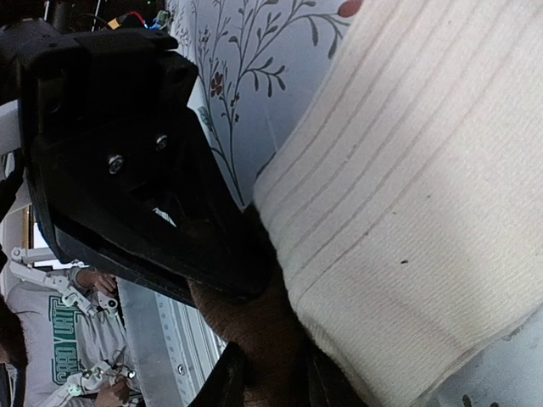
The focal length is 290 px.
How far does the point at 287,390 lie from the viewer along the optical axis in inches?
3.02

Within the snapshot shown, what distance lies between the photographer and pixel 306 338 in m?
0.084

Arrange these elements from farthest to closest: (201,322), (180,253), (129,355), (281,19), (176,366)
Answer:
(129,355) > (176,366) > (201,322) > (281,19) > (180,253)

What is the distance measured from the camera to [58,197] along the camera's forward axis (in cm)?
7.3

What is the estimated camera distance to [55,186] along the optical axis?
0.231 feet

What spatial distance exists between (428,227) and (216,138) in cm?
12.0

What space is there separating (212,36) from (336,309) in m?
0.172

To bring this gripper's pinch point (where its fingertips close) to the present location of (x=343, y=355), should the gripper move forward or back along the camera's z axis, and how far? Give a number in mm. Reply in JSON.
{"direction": "back", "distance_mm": 18}

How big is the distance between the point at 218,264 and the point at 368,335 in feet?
0.169

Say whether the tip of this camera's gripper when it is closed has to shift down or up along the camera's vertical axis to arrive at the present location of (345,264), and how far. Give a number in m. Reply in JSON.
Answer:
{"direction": "up", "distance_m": 0.034}

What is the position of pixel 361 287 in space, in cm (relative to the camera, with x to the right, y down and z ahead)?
(2.5, 2.4, 7.6)

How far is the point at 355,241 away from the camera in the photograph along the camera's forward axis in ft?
0.262

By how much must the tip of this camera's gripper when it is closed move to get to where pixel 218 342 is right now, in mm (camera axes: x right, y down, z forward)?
(-35, 34, 67)

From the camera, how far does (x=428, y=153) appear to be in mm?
64

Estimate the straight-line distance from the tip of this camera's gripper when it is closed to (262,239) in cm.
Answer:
4.1

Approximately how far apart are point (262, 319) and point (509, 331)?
0.070 m

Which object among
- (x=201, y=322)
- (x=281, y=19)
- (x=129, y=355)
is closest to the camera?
(x=281, y=19)

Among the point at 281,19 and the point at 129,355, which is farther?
the point at 129,355

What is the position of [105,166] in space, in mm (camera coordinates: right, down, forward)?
(-52, -11, 79)

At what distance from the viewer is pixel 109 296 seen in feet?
2.552

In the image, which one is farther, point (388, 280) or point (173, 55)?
point (173, 55)

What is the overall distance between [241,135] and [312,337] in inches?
3.69

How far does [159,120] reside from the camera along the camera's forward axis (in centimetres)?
10.2

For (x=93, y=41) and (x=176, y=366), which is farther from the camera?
(x=176, y=366)

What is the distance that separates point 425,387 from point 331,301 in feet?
0.127

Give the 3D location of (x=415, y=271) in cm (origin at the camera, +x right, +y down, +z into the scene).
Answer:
(3.7, 1.8, 6.7)

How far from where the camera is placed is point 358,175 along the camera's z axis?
0.082 meters
